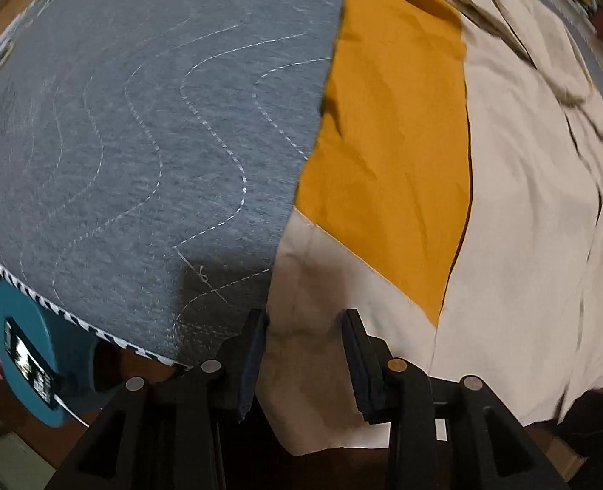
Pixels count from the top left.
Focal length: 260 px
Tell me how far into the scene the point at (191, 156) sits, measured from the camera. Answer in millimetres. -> Maybe 131 mm.
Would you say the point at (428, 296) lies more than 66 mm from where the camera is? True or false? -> true
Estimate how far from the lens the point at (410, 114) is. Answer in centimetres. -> Around 13.5 cm.
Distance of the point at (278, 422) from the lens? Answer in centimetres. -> The camera is 11.3 cm from the point at (278, 422).
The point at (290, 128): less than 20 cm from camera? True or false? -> true
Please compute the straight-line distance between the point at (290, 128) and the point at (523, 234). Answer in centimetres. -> About 18.4 cm.
